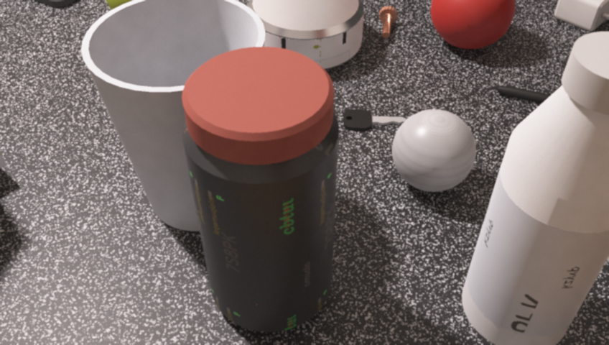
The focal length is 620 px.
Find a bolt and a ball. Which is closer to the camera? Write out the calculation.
Bolt: pixel (387, 19), depth ≈ 47.6 cm
Ball: pixel (434, 150), depth ≈ 32.8 cm
Comparison: 32.8 < 47.6
Answer: ball
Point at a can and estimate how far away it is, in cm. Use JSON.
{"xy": [313, 28], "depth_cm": 42.1}
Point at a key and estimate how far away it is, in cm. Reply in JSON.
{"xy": [366, 120], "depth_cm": 40.2}
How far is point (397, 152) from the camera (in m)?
0.343
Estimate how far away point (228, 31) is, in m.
0.320
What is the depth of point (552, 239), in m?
0.232
